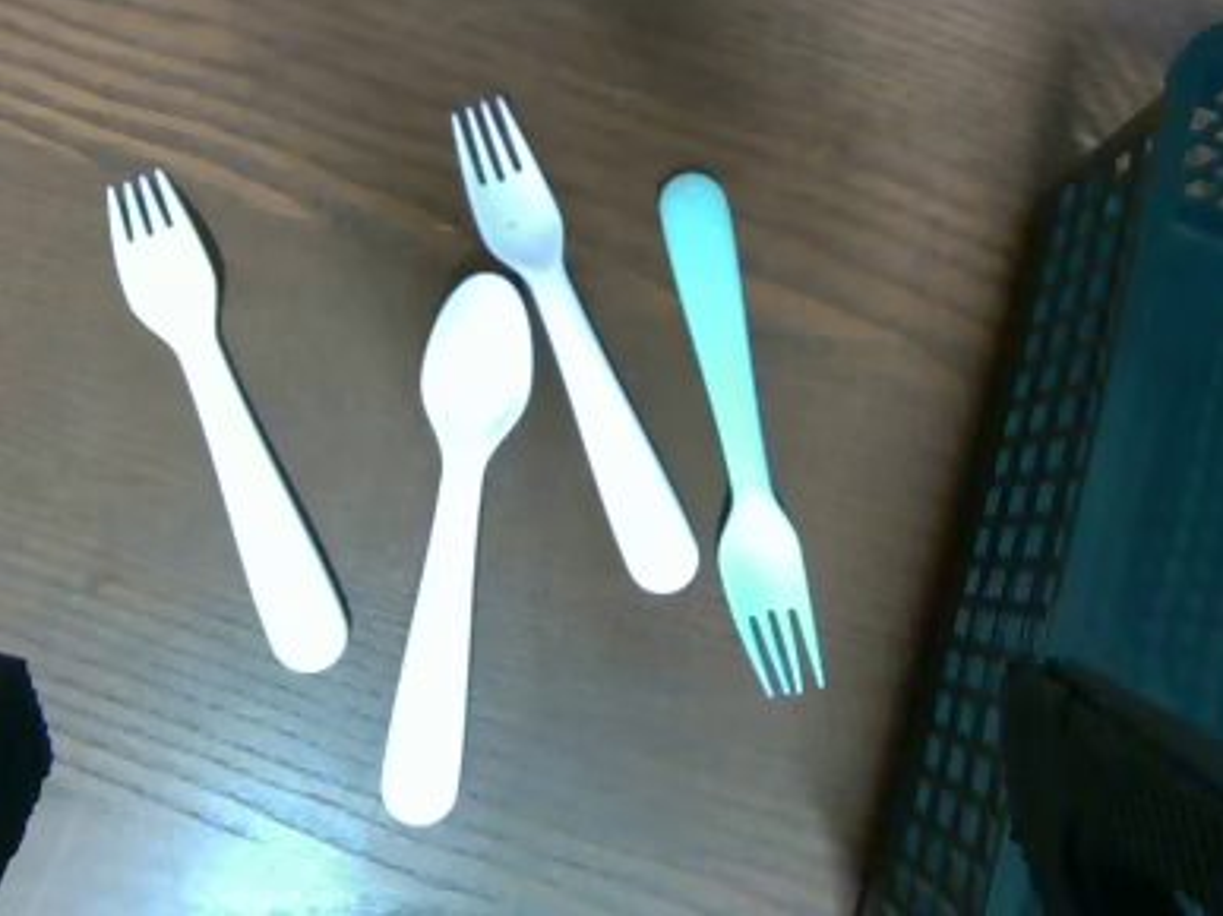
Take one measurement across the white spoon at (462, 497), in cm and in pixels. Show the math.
Real span ≈ 16.1 cm
Opposite edges: (426, 824), (487, 277)
Span in pixels = √((487 - 426)² + (824 - 277)²) = 550 px
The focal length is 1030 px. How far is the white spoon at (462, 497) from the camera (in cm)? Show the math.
Distance = focal length · real span / span in pixels = 1030 · 16.1 / 550 = 30.2 cm
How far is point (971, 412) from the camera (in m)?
0.33
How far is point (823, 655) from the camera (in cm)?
31.1
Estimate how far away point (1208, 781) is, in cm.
6.9
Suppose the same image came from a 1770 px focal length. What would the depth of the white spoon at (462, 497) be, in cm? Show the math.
Distance = focal length · real span / span in pixels = 1770 · 16.1 / 550 = 51.8 cm
